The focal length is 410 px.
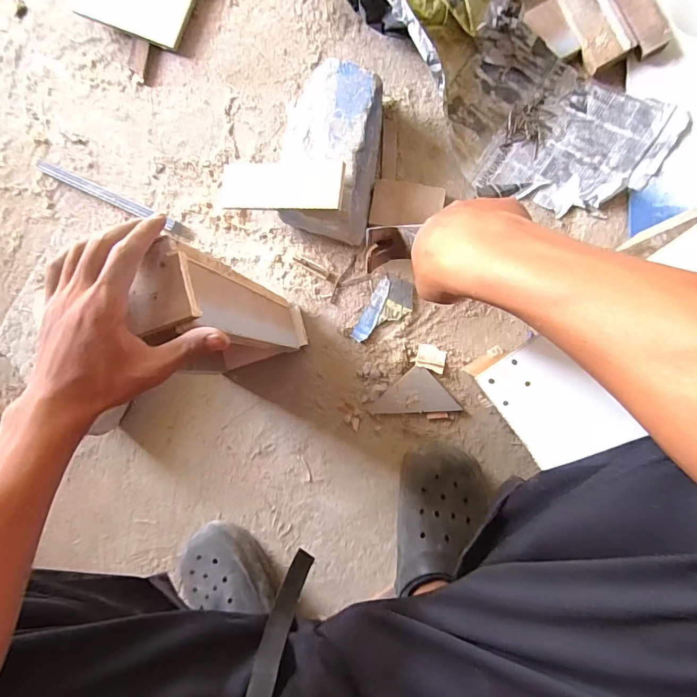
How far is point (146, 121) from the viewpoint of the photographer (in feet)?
2.119

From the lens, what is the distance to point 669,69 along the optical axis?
519mm

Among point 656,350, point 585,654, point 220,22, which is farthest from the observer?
point 220,22

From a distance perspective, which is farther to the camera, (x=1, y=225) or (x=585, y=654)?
(x=1, y=225)

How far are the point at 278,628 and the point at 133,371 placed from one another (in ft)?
0.975

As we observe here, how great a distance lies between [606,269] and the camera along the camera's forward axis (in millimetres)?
183

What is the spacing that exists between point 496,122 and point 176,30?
50.1cm

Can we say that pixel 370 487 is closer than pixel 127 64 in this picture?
Yes

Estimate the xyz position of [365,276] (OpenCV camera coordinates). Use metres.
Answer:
(0.024, -0.102, 0.587)

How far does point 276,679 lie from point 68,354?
322 mm

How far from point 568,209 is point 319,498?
1.713 feet

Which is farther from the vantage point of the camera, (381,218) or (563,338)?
(381,218)

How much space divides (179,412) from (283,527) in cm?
23.2

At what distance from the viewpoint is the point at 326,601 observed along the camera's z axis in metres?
0.592

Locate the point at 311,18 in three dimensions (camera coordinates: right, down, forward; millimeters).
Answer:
(-54, -485, 609)

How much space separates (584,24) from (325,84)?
0.333 meters

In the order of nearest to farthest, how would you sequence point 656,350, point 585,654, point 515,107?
point 656,350
point 585,654
point 515,107

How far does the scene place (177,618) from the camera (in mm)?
388

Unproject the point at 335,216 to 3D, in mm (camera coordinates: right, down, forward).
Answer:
(-16, -167, 523)

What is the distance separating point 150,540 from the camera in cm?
63.8

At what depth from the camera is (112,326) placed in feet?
0.935

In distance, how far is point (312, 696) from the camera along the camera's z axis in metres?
0.353

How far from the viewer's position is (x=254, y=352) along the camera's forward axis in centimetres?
60.9
